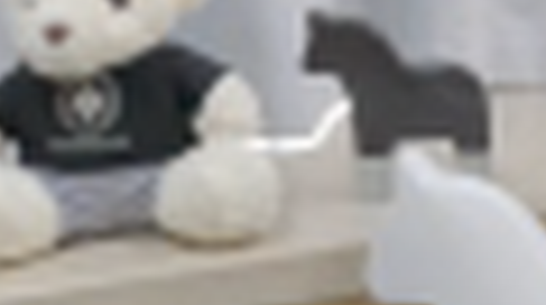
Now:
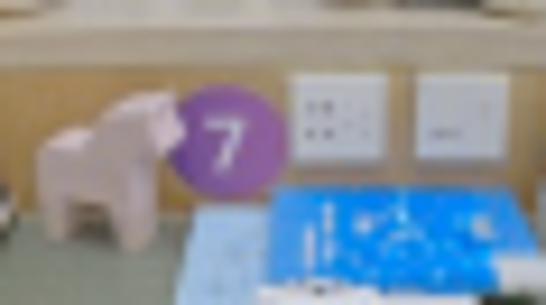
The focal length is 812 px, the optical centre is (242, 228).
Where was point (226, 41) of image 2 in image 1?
out of view
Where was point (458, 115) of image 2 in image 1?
out of view
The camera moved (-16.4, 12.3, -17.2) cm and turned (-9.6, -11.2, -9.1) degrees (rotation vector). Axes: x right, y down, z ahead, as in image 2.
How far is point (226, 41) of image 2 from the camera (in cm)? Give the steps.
Match in image 1: out of view, so can't triangulate
Depth ≈ 72.7 cm
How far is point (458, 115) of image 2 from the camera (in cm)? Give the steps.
Match in image 1: out of view, so can't triangulate
Depth ≈ 73.1 cm
